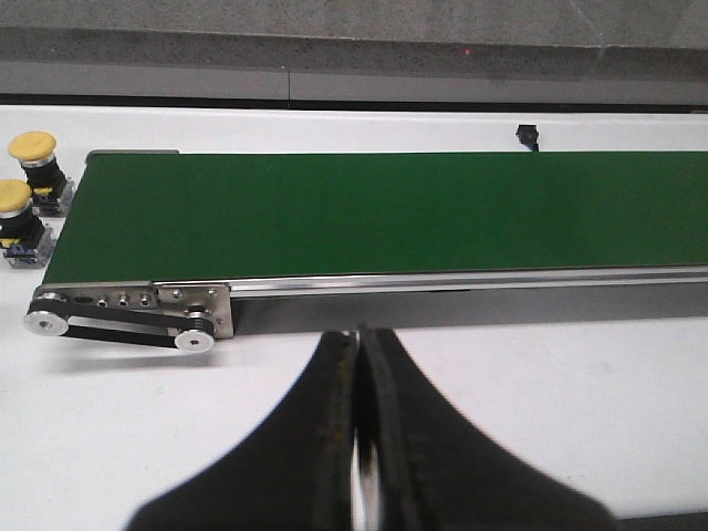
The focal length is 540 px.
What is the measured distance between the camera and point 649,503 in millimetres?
369

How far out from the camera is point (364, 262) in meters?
0.414

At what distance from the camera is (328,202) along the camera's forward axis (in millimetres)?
459

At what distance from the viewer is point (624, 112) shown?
723 millimetres

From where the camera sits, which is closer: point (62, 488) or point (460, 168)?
point (62, 488)

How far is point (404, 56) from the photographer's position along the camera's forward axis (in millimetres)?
636

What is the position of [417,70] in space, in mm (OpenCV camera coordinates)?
(75, -205, 652)

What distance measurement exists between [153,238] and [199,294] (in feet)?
0.204

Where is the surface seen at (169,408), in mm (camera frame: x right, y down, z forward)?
(-134, 121, 394)

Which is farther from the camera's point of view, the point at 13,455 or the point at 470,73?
the point at 470,73

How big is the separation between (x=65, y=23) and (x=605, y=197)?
0.576 metres

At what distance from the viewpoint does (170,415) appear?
1.281 feet

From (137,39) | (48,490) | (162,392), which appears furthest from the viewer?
(137,39)

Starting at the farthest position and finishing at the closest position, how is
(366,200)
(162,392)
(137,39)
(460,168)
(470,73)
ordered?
(470,73)
(137,39)
(460,168)
(366,200)
(162,392)

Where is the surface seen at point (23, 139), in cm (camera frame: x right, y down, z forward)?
(-29.0, -8.9, 48.0)

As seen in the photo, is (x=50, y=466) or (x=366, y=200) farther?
(x=366, y=200)

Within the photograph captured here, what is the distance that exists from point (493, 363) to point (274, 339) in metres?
0.179

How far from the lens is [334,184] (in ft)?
1.561

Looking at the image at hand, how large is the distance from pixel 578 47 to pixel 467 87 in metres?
0.131

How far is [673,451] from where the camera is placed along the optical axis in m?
0.397

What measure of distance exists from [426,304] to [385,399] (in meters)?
0.398

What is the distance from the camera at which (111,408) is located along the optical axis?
39.1cm

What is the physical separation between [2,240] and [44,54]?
0.868 feet
